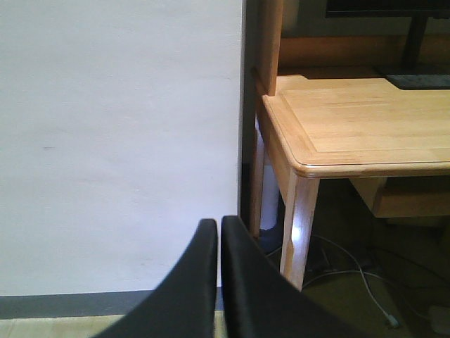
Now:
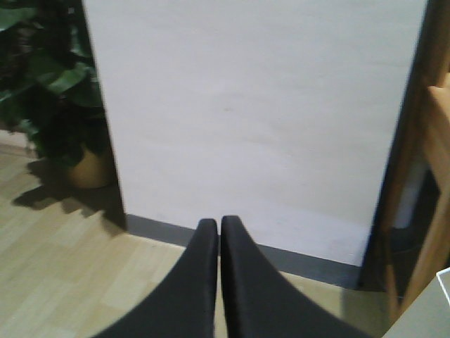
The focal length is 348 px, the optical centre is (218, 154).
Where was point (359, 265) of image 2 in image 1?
hidden
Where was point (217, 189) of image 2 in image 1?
[60, 242]
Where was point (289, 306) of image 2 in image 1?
on the gripper
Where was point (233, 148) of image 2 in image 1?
[67, 192]
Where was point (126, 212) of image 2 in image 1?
out of view
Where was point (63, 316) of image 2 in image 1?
out of view
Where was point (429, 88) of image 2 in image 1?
[263, 97]
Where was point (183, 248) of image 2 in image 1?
[36, 317]
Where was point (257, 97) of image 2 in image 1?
[82, 128]
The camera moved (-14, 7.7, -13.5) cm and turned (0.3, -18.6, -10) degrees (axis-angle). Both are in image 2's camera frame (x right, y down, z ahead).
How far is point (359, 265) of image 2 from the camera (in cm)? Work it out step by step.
Same point in image 1: hidden, so can't triangulate
Estimated depth ≈ 119.0 cm
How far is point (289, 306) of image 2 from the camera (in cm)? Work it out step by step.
Same point in image 1: it moves with the camera, so can't triangulate
Estimated depth ≈ 6.8 cm
